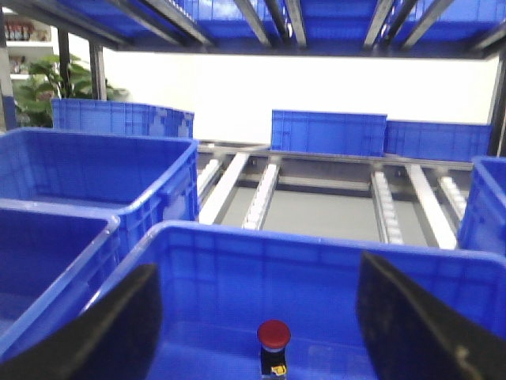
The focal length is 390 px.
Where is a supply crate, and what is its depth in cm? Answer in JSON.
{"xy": [84, 115], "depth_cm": 166.3}
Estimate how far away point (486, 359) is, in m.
0.064
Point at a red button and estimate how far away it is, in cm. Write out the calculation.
Position in the image: (273, 332)
Edge pixels: (258, 334), (290, 334)
Apparent span = 290 - 258 = 32 px
True span ≈ 3.8 cm
Depth = focal length * true span / apparent span = 390 * 3.8 / 32 = 46.3 cm
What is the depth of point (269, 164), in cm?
115.6
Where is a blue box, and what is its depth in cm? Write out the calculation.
Position in the image: (311, 132)
Edge pixels: (272, 130), (383, 136)
Apparent span = sqrt((383 - 272)^2 + (136 - 130)^2) = 111 px
True span ≈ 41.2 cm
Depth = focal length * true span / apparent span = 390 * 41.2 / 111 = 144.8 cm
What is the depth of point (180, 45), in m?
2.106
